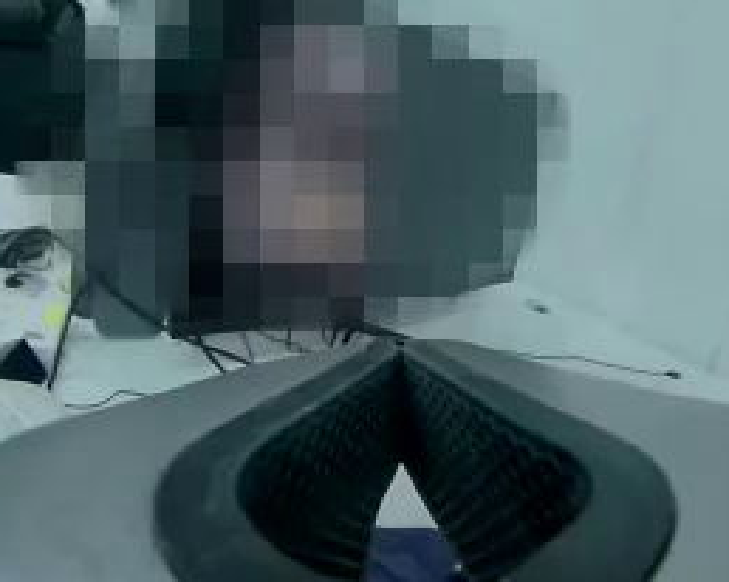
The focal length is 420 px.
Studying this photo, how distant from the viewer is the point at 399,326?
0.774 metres

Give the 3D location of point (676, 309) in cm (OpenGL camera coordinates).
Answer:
(70.6, -8.7, -87.9)

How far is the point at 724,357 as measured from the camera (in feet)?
2.675

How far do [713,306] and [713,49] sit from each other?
0.589 metres

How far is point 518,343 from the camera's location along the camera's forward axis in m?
0.820

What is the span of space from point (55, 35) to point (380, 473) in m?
1.625

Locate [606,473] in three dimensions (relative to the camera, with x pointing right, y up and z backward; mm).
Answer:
(36, -31, -64)

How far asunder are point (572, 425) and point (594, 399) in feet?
0.040

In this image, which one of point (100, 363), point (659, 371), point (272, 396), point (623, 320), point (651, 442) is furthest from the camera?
point (623, 320)

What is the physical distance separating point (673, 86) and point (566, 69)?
29.5 cm

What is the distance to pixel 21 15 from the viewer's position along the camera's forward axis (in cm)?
91.4

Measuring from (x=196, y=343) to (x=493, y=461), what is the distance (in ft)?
1.761

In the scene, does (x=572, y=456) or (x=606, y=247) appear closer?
(x=572, y=456)

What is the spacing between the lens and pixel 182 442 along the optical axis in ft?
0.251

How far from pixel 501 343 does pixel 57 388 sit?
27.06 inches

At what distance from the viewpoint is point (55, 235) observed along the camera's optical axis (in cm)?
63.9

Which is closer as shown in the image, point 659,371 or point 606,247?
point 659,371

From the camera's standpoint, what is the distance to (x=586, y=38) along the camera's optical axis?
35.40 inches

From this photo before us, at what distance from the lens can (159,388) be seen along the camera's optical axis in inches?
19.22

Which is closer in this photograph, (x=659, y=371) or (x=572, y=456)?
(x=572, y=456)

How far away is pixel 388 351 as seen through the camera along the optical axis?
11.1cm

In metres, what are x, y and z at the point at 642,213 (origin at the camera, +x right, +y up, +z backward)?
(0.660, 0.146, -0.899)

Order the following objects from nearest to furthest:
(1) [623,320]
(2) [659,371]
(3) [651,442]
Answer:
(3) [651,442] → (2) [659,371] → (1) [623,320]
